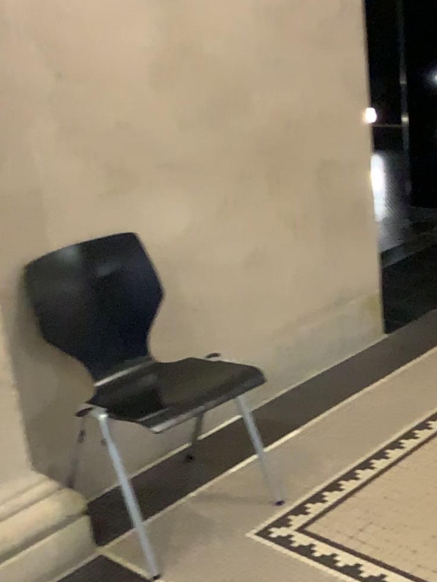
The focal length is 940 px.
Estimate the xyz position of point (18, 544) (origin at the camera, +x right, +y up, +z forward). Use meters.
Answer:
(-0.54, -0.68, 2.54)

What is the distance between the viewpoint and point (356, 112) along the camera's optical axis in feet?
12.1

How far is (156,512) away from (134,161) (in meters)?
1.09

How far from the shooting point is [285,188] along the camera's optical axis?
349 cm

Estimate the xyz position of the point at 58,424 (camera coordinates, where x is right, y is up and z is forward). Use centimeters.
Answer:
(-48, -40, 283)

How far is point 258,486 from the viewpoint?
9.67 ft

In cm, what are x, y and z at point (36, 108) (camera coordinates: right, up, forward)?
(-52, 52, 268)

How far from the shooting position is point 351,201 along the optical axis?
12.3 feet

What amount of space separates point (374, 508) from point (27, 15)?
5.62 feet

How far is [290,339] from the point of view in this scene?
11.9 feet

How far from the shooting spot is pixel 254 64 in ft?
10.8

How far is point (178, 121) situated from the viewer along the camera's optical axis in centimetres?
308

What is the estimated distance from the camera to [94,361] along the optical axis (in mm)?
2846

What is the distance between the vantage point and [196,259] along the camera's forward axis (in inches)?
127
